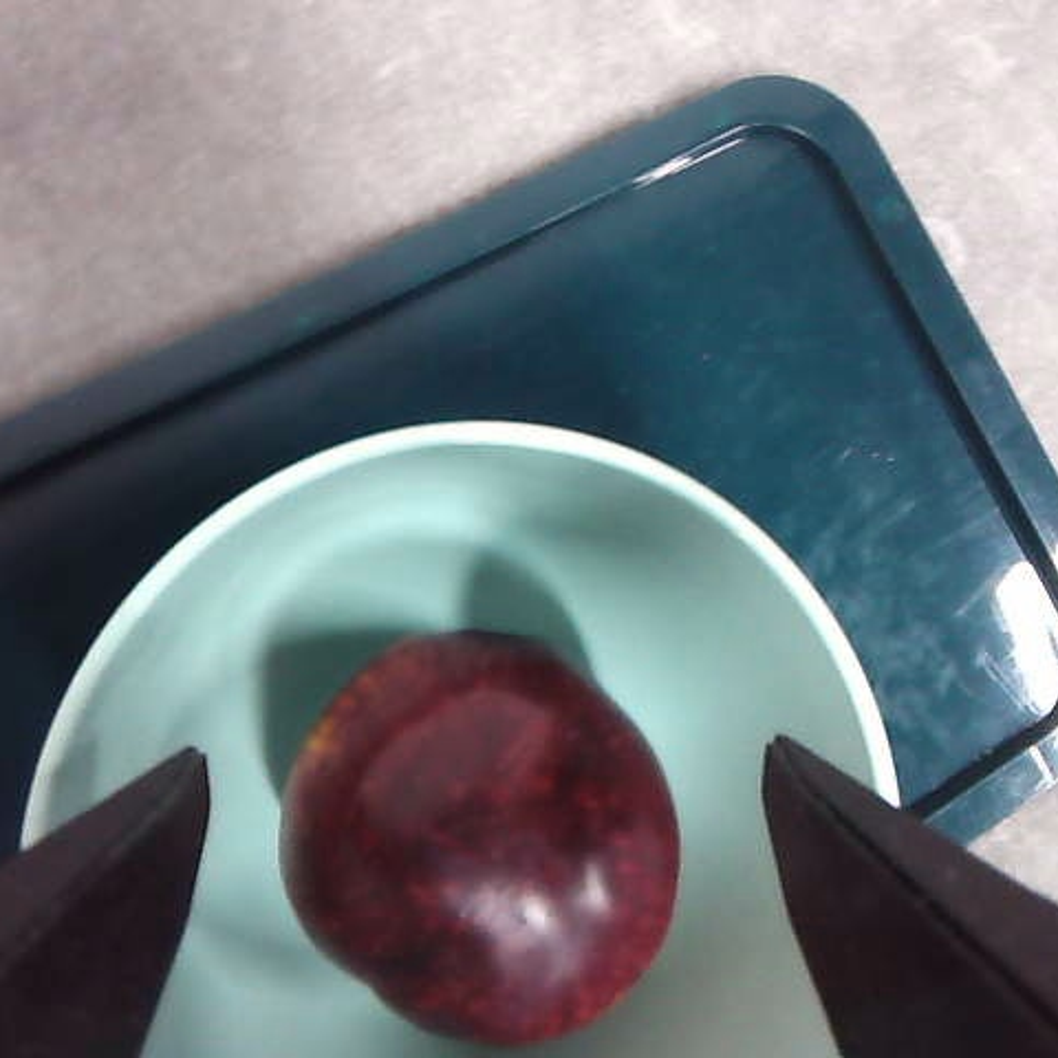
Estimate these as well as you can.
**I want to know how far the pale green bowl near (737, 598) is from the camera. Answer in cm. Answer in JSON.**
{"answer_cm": 16.3}

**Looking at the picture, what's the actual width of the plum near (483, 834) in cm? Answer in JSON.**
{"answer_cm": 6.1}

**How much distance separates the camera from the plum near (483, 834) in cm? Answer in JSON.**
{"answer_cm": 13.6}

